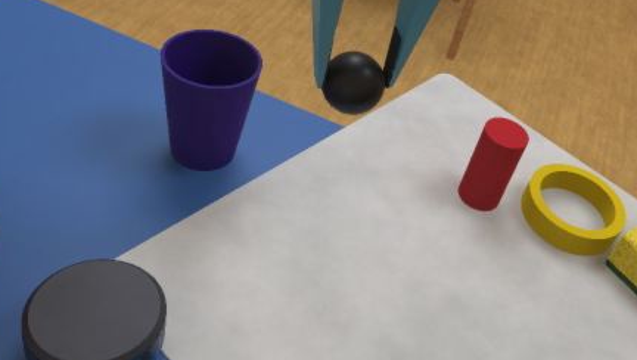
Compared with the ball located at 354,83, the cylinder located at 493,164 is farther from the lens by 0.194 meters.
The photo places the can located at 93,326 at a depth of 0.476 meters.
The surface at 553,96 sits 2.150 meters from the camera.
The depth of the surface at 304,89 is 1.954 meters.
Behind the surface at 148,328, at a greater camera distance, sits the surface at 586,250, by 0.151 meters.
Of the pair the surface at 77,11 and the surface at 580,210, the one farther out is the surface at 77,11.
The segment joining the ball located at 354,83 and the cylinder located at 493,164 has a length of 0.239 meters.
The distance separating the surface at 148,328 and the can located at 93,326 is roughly 0.032 meters.
